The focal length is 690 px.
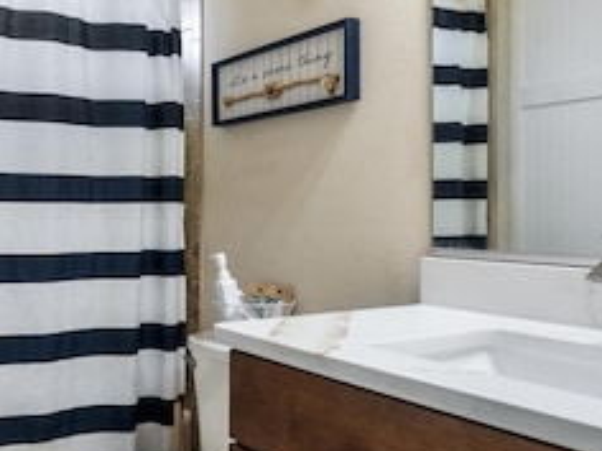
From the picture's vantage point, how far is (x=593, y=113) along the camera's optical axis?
1.42 metres

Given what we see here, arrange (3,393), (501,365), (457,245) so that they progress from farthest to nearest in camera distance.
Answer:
(3,393)
(457,245)
(501,365)

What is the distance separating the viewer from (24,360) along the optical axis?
1.92 meters

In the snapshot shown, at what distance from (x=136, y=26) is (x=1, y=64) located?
1.53ft

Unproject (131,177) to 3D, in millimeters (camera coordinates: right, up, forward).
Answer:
(-554, 154, 2141)

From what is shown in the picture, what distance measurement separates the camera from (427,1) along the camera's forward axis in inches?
63.7

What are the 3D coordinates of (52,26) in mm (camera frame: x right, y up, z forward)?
(-755, 599, 1971)

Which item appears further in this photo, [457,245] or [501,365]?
[457,245]

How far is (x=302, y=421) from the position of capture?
107 centimetres

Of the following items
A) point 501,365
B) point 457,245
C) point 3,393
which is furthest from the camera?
point 3,393

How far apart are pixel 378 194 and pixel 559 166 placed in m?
0.41

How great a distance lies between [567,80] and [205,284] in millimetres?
1294

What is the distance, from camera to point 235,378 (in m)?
1.21

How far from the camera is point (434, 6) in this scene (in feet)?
5.26

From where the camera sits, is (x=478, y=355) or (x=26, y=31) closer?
(x=478, y=355)

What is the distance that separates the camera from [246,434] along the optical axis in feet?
3.86

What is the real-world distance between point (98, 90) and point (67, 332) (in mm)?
759

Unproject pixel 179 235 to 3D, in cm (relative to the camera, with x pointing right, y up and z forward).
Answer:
(-42, -4, 225)

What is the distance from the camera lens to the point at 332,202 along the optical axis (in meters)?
1.84

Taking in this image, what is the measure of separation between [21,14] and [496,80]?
131 centimetres

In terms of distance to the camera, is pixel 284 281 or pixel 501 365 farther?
pixel 284 281

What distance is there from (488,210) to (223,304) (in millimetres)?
659

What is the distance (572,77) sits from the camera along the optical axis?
4.72 ft
